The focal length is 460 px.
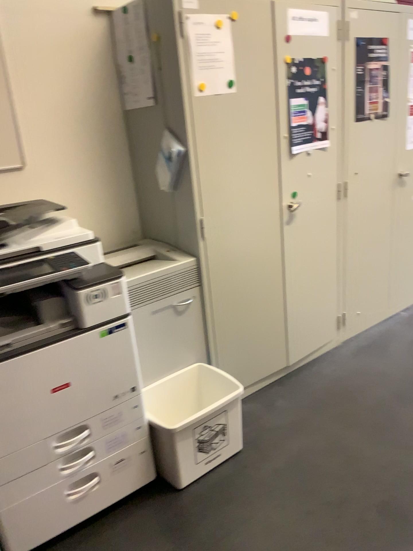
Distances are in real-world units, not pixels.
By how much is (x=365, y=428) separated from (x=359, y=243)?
1.17 meters

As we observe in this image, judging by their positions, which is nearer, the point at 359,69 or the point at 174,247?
the point at 174,247

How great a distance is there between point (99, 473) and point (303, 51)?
2.03 metres

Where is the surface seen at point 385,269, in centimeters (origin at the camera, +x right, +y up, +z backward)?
(115, 0, -294)

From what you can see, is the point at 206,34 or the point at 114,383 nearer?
the point at 114,383

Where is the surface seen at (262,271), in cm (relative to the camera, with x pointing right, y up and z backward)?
(29, -1, -230)

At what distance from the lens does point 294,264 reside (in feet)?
7.97

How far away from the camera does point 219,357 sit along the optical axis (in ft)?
7.39

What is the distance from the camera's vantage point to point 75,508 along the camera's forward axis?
1667 mm

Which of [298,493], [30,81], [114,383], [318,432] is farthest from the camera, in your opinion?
[318,432]

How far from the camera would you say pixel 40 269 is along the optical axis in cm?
152

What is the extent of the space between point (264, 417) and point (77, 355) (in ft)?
3.56

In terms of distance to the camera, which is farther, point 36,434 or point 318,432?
point 318,432

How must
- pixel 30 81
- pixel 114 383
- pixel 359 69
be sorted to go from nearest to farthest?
pixel 114 383, pixel 30 81, pixel 359 69

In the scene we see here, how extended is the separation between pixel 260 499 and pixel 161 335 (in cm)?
76

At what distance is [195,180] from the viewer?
1962 mm

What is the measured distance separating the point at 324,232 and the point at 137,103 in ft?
4.00

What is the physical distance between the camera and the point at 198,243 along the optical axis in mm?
2037

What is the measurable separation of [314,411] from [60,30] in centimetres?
209

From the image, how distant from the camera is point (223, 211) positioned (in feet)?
6.80

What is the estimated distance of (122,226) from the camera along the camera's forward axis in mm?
2316

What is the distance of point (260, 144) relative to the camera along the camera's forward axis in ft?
6.91

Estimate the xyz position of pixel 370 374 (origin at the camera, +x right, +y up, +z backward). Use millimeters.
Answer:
(897, -573, -2494)
